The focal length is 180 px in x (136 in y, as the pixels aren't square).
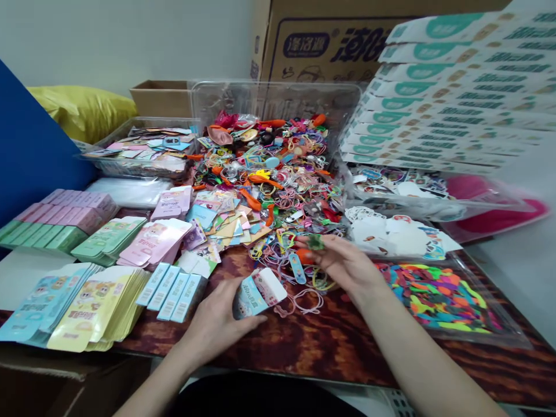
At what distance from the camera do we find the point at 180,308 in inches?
10.55

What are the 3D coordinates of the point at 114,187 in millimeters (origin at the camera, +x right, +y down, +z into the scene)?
(-522, -90, 470)

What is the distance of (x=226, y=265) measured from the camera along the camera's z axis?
40.4 cm

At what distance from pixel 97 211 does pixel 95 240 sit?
10.4 cm

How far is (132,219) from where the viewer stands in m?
0.368

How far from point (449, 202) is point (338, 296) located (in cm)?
44.8

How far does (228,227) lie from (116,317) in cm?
28.7

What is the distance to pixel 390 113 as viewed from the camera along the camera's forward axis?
492 millimetres

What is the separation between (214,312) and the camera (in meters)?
0.255

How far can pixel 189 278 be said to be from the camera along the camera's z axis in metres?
0.303

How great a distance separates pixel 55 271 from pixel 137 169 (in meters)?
0.422

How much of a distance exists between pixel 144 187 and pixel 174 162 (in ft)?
0.494

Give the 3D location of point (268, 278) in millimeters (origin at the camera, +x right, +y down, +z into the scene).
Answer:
(-19, 157, 318)

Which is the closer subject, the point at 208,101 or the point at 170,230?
the point at 170,230

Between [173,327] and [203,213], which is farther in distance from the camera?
[203,213]

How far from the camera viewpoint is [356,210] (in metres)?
0.533

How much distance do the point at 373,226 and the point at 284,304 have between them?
1.010 feet

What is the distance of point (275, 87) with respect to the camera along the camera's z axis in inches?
22.41

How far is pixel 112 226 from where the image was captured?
0.344 metres

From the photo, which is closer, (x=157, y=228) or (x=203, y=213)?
(x=157, y=228)

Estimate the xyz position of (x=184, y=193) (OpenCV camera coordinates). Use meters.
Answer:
(-0.261, -0.058, 0.464)
